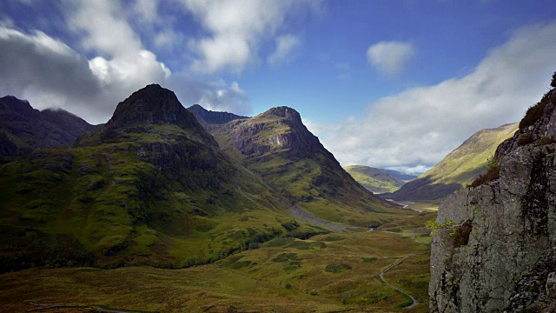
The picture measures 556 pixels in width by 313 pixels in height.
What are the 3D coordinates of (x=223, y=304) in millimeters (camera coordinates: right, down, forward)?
(-13345, 36406, 64500)

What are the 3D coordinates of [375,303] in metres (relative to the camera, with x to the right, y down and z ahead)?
(22.42, 33.57, 60.19)

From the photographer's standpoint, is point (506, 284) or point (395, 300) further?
point (395, 300)

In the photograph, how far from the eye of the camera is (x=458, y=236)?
91.1 feet

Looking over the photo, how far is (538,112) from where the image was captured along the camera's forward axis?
98.9 feet

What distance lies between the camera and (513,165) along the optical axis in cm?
2400

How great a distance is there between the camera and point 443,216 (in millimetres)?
32469

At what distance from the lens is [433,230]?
31578mm

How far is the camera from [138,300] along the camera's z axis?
79.8m

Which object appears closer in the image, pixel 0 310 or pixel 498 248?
pixel 498 248

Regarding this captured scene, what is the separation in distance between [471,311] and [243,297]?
208 feet

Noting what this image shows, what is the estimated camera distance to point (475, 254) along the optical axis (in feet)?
83.7

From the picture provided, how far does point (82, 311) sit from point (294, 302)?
53.9 m

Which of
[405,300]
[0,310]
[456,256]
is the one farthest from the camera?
[0,310]

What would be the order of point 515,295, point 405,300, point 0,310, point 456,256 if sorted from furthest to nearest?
1. point 0,310
2. point 405,300
3. point 456,256
4. point 515,295

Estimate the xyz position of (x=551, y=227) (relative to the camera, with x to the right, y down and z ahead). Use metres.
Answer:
(22.19, 5.75, 21.31)

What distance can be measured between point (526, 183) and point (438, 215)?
12.9m

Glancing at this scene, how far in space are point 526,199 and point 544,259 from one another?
4.84 m

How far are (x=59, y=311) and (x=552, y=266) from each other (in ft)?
307

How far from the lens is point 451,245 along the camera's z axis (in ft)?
93.2

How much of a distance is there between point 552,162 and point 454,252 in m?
11.9

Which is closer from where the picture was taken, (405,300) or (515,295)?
(515,295)

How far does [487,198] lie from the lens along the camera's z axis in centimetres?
2572
